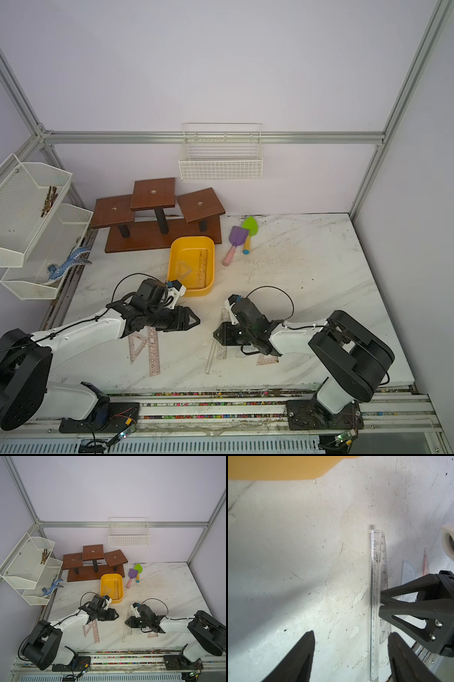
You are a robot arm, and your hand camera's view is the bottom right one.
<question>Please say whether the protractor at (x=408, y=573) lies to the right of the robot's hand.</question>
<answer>yes</answer>
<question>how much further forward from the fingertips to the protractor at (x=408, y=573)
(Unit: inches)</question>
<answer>around 5.7 in</answer>
